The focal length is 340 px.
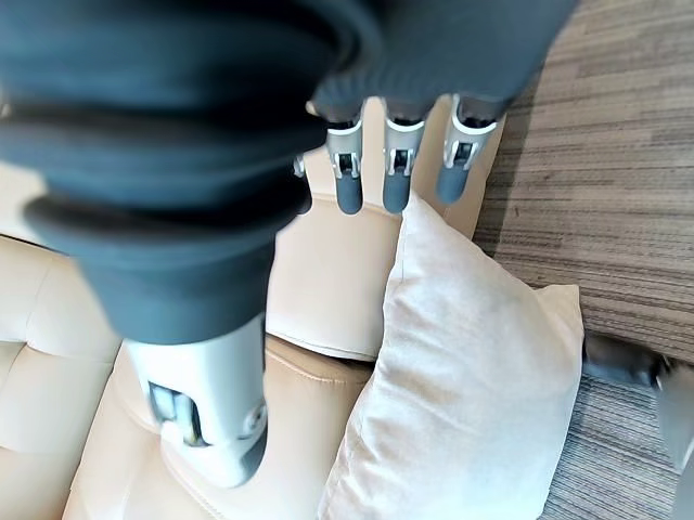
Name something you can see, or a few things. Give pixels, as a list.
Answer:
- cushion [477,368]

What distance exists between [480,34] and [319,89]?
0.03m

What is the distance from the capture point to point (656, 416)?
18.27 inches

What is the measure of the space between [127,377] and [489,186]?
81.6 cm

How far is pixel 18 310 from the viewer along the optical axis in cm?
71.7

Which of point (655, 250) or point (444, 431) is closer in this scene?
point (444, 431)

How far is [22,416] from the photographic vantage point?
71.4cm

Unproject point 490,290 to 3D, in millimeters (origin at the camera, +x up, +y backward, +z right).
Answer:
(-16, -372, 173)

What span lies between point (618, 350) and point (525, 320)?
8.65 inches

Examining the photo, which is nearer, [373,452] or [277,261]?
[373,452]

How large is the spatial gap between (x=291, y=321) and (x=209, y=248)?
37.7 cm

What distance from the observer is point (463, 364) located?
350mm

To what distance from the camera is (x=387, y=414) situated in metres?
0.35

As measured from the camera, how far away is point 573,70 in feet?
2.11

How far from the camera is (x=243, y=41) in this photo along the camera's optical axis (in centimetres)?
4.1

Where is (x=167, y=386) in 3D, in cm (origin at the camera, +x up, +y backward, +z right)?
(-1.9, -6.0, -2.9)

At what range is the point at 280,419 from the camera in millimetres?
399
